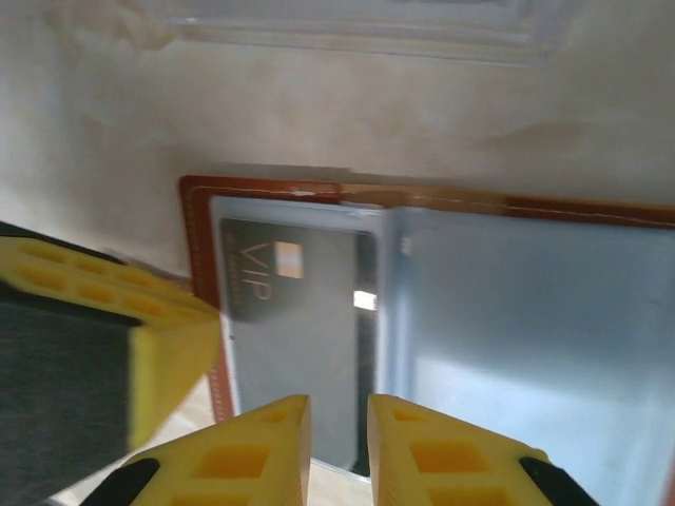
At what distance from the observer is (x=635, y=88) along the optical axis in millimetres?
87

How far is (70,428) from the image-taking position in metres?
0.09

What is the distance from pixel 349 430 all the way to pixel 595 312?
0.266 ft

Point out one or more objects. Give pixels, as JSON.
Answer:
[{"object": "clear plastic tray", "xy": [369, 32]}]

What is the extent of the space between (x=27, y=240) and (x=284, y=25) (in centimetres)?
9.1

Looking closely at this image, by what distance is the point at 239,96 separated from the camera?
0.12 m

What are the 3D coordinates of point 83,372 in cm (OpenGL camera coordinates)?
(-5.6, -2.5, -9.1)

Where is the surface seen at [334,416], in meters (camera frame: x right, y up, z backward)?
(-0.001, -0.052, -0.135)

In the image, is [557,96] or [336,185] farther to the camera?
[336,185]

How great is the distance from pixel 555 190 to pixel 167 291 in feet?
0.37

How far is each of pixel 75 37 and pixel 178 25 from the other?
0.05m

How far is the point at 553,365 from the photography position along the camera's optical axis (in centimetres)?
9.9

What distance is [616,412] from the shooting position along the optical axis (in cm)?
9.6

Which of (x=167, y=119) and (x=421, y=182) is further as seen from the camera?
(x=167, y=119)

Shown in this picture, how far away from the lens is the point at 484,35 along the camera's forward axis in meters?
0.10

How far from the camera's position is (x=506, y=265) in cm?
9.7

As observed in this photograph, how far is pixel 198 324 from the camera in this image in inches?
4.56

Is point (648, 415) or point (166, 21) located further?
point (166, 21)
